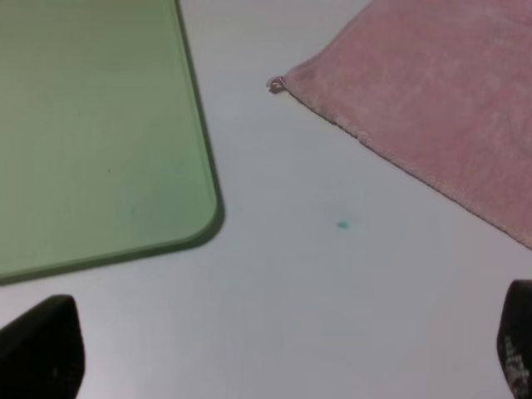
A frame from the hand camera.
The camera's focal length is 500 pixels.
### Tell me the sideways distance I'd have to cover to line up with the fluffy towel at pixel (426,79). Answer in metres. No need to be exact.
Right 0.15 metres.

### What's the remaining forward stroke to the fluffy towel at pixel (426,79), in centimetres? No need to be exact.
About 41 centimetres.

